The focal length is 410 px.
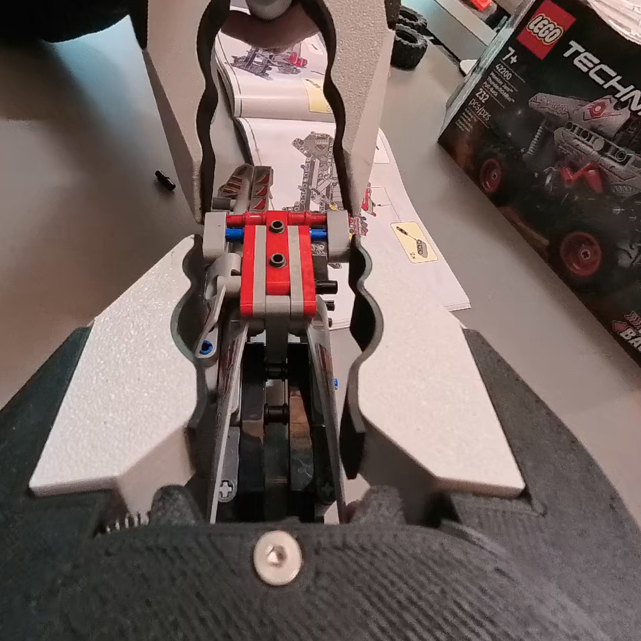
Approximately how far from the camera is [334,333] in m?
0.246

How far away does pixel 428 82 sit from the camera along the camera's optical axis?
456 mm

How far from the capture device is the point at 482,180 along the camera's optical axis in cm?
37.2

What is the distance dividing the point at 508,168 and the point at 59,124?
1.152 feet

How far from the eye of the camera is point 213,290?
13.4 cm

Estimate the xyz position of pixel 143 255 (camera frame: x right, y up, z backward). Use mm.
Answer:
(-103, 40, -222)

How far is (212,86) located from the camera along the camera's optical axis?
13.8cm

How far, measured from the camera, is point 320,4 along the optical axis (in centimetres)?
12.8

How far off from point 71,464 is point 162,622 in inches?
1.14

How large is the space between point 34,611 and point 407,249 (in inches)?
11.35

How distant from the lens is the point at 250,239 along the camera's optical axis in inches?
5.56

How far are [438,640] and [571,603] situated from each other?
0.064ft

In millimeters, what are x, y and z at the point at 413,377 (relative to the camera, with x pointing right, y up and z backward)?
(17, -10, -83)

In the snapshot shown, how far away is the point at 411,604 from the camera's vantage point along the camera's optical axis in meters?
0.051

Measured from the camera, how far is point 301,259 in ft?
0.457

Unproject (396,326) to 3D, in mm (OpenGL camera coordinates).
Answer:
(16, 0, -94)
